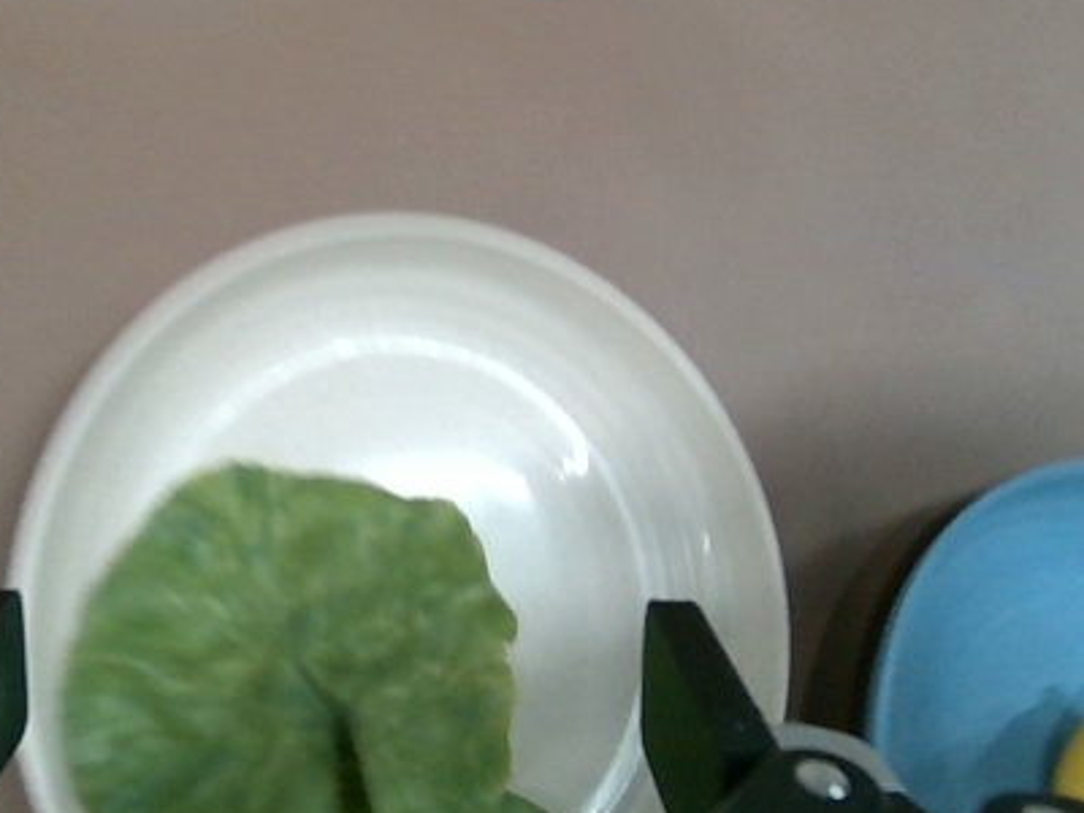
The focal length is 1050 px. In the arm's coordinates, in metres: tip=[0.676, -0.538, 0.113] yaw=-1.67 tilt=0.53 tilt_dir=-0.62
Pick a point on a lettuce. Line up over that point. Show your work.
Lettuce: pixel (302, 678)
Going straight down, the gripper lands at: (248, 654)
Offset right in the picture ≈ 0.013 m
Offset up in the picture ≈ -0.005 m
Picture right, in the arm's axes = (cos(yaw), sin(yaw)) = (cos(-1.67), sin(-1.67)) = (-0.099, -0.995)
Picture up, in the arm's axes = (-sin(yaw), cos(yaw)) = (0.995, -0.099)
Move = offset right × picture right + offset up × picture up = 0.013 × (-0.099, -0.995) + (-0.005) × (0.995, -0.099) = (-0.006, -0.012) m
Target = tip + move = (0.676, -0.538) + (-0.006, -0.012) = (0.670, -0.550) m
Distance to move = √((-0.006)² + (-0.012)²) = 0.013 m
Already lined up (within 0.02 m)? 0.013 < 0.02, so yes
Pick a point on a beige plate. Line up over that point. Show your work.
Beige plate: pixel (424, 294)
Going straight down, the gripper lands at: (248, 654)
Offset right in the picture ≈ 0.046 m
Offset up in the picture ≈ 0.095 m
Picture right, in the arm's axes = (cos(yaw), sin(yaw)) = (cos(-1.67), sin(-1.67)) = (-0.099, -0.995)
Picture up, in the arm's axes = (-sin(yaw), cos(yaw)) = (0.995, -0.099)
Move = offset right × picture right + offset up × picture up = 0.046 × (-0.099, -0.995) + 0.095 × (0.995, -0.099) = (0.090, -0.055) m
Target = tip + move = (0.676, -0.538) + (0.090, -0.055) = (0.766, -0.593) m
Distance to move = √(0.090² + (-0.055)²) = 0.105 m
Already lined up (within 0.02 m)? 0.105 ≥ 0.02, so no
